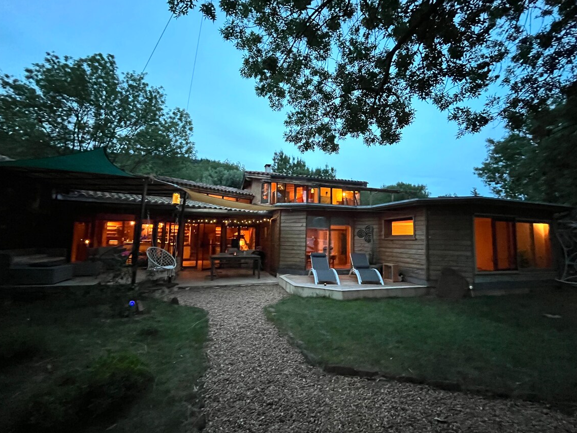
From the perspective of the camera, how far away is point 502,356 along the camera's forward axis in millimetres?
3255

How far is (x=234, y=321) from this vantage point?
184 inches

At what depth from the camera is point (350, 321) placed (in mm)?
4497

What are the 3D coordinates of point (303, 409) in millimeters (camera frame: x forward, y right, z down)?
(2210, 139, 1768)

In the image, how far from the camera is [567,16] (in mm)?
3668

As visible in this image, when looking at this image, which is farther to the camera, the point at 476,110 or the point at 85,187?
the point at 85,187

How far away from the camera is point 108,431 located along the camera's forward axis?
1.81 meters

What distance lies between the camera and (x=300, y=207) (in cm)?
919

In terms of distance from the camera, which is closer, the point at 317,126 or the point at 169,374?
the point at 169,374

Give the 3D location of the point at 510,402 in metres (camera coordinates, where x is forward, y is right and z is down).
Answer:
(2.37, 2.20, 1.84)

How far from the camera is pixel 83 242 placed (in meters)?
8.72

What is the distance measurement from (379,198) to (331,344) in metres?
30.2

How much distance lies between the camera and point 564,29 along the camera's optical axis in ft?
12.7

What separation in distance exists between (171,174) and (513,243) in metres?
18.5

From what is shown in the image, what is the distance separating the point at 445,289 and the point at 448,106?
4885mm

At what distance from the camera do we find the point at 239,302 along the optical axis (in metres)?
6.04

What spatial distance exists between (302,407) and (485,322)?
14.4 feet

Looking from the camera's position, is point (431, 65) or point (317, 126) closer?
point (431, 65)

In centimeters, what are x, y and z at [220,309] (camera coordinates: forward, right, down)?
(542, -152, 207)

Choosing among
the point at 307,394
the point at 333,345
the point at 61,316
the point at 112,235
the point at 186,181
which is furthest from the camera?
the point at 186,181

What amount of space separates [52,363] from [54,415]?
160 cm

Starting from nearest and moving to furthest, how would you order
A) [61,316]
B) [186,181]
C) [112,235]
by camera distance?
[61,316]
[112,235]
[186,181]

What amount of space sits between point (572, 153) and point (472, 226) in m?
2.93
